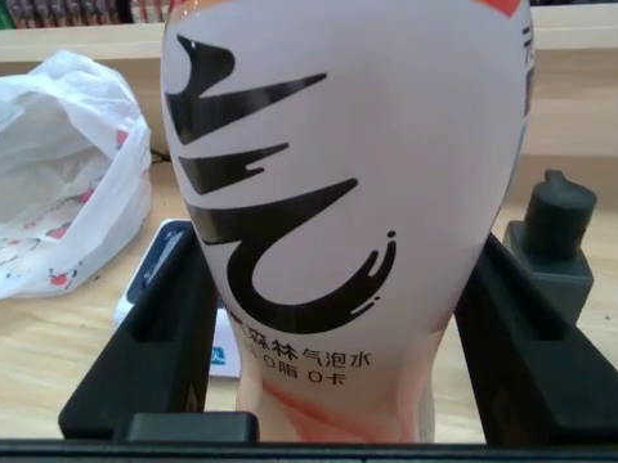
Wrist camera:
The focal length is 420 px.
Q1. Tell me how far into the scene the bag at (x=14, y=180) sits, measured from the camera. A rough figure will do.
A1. 58cm

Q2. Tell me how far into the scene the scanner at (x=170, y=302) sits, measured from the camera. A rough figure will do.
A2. 9cm

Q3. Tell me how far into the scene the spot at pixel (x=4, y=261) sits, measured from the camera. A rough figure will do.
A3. 46cm

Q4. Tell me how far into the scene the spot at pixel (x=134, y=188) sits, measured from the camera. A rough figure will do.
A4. 43cm

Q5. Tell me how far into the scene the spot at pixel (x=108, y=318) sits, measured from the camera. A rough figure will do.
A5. 38cm

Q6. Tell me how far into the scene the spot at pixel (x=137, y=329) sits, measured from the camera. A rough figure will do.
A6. 8cm

